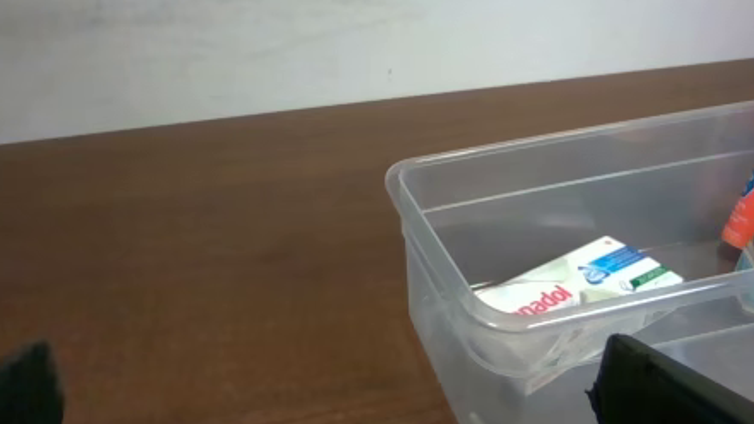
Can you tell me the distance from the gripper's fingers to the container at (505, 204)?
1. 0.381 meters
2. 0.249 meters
2
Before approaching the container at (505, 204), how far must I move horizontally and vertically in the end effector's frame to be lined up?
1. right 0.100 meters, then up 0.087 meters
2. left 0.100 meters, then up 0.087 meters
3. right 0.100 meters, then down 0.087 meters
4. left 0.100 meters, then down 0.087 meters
3
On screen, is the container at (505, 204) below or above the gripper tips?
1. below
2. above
2
